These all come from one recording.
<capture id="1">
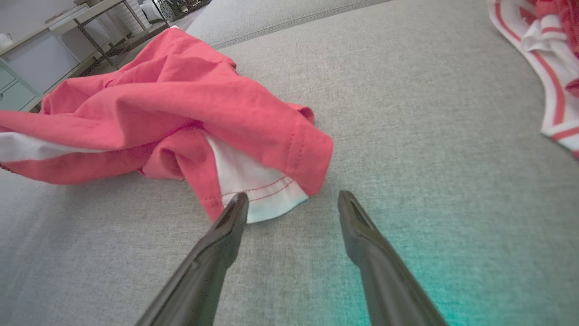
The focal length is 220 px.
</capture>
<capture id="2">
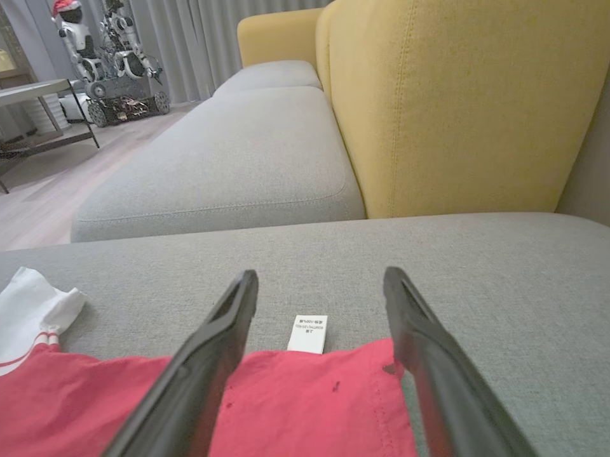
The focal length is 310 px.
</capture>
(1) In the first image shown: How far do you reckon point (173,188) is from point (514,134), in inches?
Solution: 8.1 in.
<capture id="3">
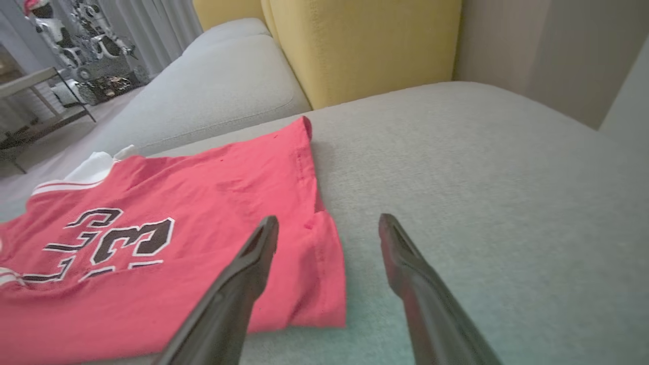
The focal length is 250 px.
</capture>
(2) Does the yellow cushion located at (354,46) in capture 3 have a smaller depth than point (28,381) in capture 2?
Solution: No.
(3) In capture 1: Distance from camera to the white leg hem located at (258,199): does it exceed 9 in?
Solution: No.
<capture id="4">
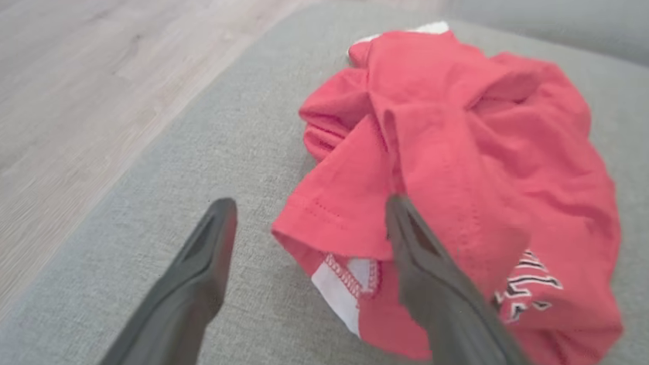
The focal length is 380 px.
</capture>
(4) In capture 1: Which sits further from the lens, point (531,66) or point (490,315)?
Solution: Point (531,66).
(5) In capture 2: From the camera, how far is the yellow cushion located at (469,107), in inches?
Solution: 16.2 in.
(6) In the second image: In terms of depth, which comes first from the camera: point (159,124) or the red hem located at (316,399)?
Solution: The red hem located at (316,399).
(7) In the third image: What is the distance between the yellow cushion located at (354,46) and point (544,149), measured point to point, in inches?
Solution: 14.1 in.
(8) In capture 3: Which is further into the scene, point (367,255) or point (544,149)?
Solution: Point (544,149).
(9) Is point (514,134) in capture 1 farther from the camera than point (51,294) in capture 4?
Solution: No.
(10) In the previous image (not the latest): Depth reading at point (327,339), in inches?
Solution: 5.9 in.
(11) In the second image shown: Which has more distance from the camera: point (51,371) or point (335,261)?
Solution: Point (335,261).
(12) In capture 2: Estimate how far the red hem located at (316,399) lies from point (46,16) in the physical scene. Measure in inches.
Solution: 169.6 in.
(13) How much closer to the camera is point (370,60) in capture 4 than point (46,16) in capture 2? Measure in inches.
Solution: 110.7 in.
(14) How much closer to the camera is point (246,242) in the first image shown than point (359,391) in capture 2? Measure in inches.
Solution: 2.4 in.
